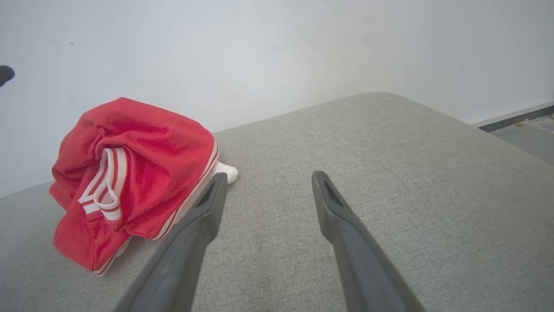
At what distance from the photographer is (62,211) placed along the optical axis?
30.9cm

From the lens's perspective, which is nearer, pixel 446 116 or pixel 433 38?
pixel 446 116

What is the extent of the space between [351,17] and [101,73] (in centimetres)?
63.9

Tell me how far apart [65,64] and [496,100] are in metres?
1.286

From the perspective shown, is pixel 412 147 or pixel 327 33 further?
pixel 327 33

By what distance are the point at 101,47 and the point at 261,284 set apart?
642 mm

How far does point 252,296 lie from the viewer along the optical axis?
159 mm

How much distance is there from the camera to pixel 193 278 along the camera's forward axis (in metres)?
0.067

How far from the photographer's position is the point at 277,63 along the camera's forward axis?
0.580 metres

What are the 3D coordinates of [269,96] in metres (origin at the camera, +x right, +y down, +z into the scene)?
(-0.019, -0.169, 0.616)

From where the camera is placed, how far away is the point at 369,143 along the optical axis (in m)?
0.296

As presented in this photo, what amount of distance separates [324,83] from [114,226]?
0.583 m

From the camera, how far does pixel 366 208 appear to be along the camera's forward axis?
0.204 m

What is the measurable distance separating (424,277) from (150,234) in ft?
0.786

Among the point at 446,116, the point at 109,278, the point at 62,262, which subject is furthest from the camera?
the point at 446,116

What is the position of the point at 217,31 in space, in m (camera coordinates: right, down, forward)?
(-0.142, -0.299, 0.529)

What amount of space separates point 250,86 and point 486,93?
0.775 m

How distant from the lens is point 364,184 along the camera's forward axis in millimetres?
231

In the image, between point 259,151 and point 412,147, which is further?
point 259,151

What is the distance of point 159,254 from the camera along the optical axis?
0.208ft

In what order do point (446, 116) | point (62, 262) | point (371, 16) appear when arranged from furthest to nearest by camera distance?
point (371, 16), point (446, 116), point (62, 262)

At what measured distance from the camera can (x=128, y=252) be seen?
0.214m

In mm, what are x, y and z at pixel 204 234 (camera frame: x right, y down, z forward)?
(-28, 31, 81)
